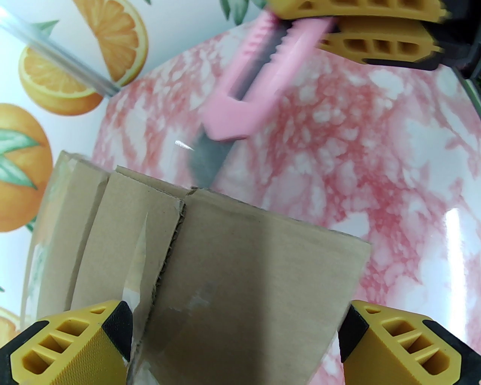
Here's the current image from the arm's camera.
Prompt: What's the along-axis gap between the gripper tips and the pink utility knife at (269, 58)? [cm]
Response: 3

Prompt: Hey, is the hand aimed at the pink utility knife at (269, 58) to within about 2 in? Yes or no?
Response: no

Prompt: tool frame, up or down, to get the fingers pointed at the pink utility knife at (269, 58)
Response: up

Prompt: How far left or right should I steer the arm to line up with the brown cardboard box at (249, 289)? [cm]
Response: right by 1

